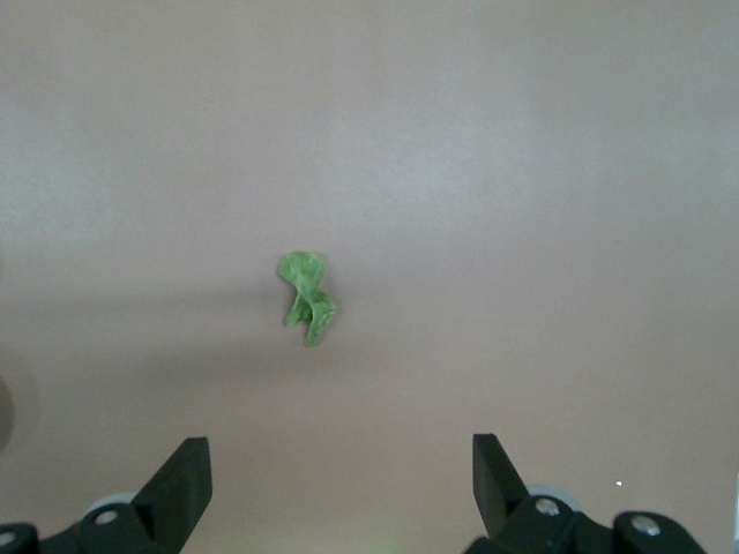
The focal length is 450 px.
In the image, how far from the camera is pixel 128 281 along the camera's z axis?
613 millimetres

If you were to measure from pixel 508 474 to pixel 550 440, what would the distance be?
62.8 centimetres

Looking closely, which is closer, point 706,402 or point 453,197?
point 453,197

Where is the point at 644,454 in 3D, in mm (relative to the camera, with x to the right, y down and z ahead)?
(420, 271, 683)

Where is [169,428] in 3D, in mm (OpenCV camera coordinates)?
(-294, 217, 643)

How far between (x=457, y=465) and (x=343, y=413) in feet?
0.631

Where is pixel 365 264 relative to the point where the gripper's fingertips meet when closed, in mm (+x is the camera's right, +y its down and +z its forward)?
(1, -79, 462)

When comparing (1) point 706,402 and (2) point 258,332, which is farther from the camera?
(1) point 706,402

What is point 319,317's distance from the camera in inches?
24.27

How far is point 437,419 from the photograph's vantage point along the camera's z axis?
66.1 cm

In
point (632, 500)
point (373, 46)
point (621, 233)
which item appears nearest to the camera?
point (373, 46)

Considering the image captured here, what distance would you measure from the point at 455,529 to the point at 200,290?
528mm

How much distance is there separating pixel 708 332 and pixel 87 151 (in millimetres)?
919

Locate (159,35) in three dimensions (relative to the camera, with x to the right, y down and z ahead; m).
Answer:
(-0.276, -0.317, 0.575)

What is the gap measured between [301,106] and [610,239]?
0.469m

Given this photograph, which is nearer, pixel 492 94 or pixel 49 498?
pixel 492 94

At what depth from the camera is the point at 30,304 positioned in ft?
2.008

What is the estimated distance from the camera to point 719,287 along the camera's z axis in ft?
2.141

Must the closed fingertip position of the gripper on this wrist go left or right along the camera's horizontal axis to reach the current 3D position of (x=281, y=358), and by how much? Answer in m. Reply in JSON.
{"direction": "left", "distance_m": 0.119}

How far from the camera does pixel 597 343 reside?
2.151 feet

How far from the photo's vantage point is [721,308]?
65.7cm

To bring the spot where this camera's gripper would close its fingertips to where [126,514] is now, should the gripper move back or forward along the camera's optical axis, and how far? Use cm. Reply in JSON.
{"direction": "back", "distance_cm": 5.7}

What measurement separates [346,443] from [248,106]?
0.494 meters

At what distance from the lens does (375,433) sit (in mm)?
659

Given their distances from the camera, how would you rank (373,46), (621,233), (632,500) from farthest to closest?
(632,500) > (621,233) > (373,46)

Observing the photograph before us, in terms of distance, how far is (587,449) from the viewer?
2.221ft

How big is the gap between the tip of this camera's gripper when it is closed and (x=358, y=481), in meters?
0.561
